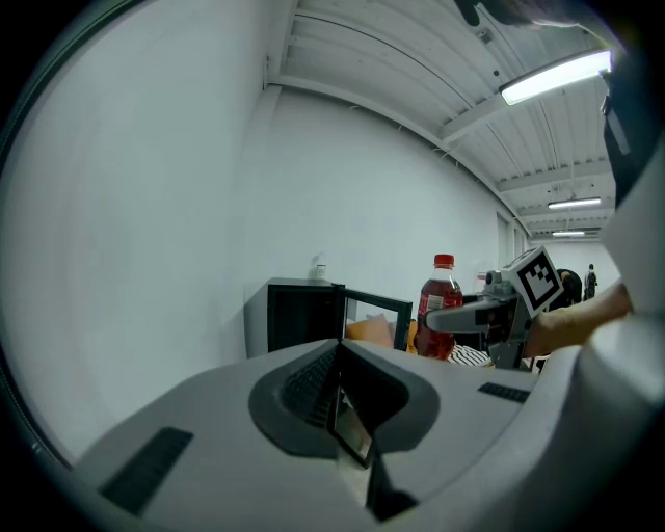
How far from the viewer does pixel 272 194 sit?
1030mm

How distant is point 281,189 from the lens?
1.046 m

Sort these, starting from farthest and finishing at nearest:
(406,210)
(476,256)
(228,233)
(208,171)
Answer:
(476,256) → (406,210) → (228,233) → (208,171)

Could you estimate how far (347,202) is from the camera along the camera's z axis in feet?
3.974

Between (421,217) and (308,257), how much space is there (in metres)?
1.224

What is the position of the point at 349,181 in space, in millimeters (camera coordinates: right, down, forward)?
(127, -694, 1214)

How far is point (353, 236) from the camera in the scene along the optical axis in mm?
1233

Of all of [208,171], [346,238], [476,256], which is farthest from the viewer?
[476,256]

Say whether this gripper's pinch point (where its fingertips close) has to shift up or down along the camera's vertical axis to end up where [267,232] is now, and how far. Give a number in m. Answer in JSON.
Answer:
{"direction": "up", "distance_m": 0.278}

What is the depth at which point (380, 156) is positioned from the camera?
1.311 m

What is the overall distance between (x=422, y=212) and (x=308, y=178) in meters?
1.189

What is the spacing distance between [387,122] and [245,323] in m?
2.380

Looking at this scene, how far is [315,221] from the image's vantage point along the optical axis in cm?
113.4

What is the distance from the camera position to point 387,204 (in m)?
1.332

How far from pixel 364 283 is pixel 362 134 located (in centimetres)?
140.9

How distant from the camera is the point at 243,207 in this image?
934 mm

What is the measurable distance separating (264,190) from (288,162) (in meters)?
0.296

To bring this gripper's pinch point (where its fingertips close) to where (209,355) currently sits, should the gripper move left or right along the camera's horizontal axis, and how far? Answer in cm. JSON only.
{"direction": "left", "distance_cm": 66.0}

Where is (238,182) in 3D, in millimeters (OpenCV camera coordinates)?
(-668, -574, 921)

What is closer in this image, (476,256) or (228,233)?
(228,233)

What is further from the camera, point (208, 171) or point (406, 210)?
point (406, 210)

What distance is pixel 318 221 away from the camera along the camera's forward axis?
1.142 meters

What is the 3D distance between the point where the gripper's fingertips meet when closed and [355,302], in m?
0.653

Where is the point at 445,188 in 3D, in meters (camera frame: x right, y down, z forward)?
(1.393, -0.957, 1.621)

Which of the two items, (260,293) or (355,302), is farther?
(260,293)

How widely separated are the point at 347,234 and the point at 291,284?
2.094 feet

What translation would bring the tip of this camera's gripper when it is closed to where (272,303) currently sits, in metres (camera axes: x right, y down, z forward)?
(-0.305, 0.137, 0.606)
